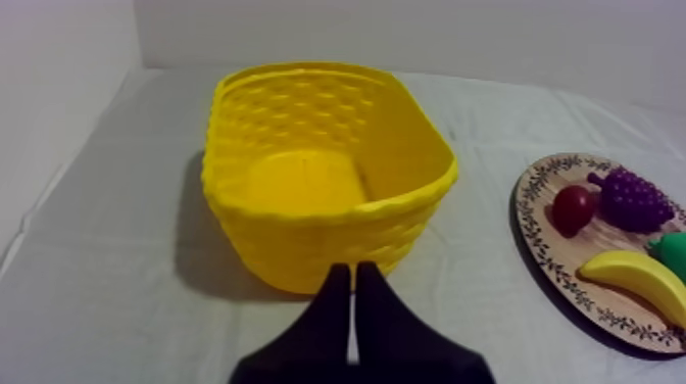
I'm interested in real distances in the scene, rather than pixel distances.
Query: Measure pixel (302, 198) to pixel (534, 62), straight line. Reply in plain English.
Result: Pixel (302, 198) and pixel (534, 62) are 0.551 meters apart.
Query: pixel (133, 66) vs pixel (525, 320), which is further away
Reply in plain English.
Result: Of pixel (133, 66) and pixel (525, 320), the one sitting further away is pixel (133, 66).
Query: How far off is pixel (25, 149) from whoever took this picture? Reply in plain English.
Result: The z-distance from the camera to pixel (25, 149) is 0.350 meters.
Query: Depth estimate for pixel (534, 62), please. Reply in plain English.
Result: The camera is separated from pixel (534, 62) by 0.671 meters.
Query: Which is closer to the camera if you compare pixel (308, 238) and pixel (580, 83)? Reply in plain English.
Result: Looking at pixel (308, 238) and pixel (580, 83), what sits nearer the lens is pixel (308, 238).
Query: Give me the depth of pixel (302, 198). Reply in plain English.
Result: The z-distance from the camera to pixel (302, 198) is 0.415 meters.
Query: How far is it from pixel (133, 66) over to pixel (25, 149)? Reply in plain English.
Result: The real-world distance between pixel (133, 66) and pixel (25, 149) is approximately 0.327 meters.
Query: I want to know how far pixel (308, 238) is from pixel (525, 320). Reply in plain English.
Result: A string stretched from pixel (308, 238) to pixel (525, 320) would measure 0.215 meters.
